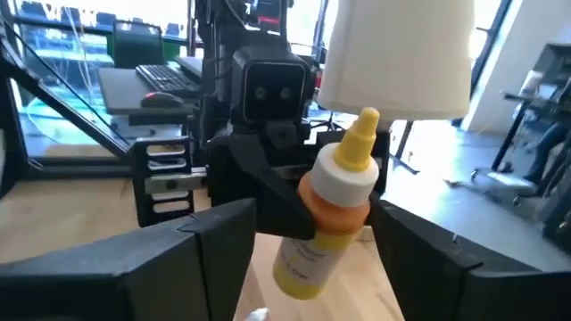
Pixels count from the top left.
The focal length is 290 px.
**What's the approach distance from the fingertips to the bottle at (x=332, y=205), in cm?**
The bottle at (x=332, y=205): 1.3 cm.

